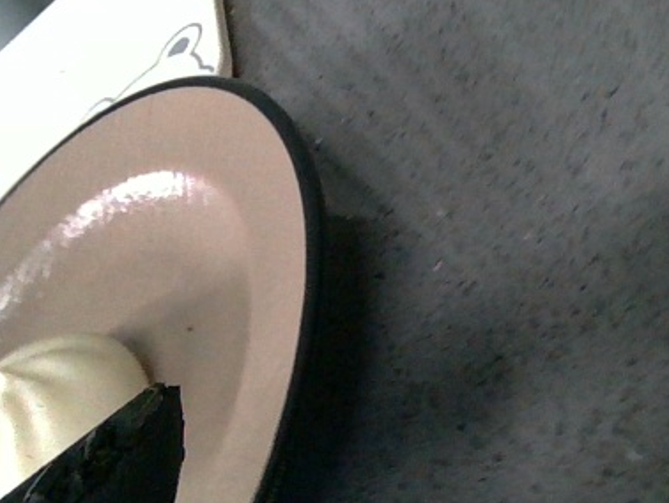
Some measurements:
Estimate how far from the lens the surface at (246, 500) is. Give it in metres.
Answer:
0.138m
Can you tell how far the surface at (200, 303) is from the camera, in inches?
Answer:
8.6in
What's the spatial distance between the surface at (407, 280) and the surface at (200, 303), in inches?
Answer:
2.5in
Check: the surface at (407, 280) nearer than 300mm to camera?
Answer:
yep
